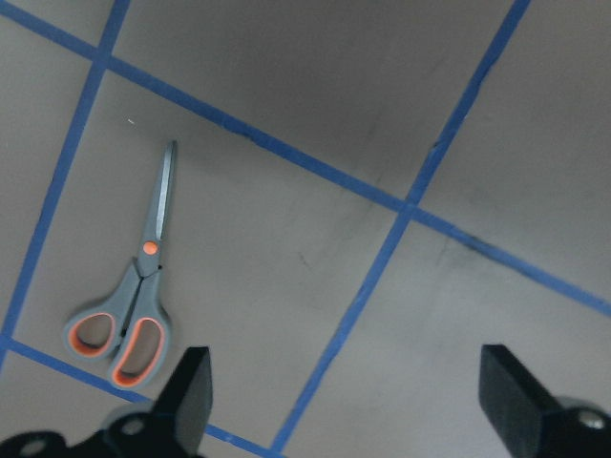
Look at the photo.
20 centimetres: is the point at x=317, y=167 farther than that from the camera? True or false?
true
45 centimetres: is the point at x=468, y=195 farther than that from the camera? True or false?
false
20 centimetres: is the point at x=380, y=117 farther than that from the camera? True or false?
true
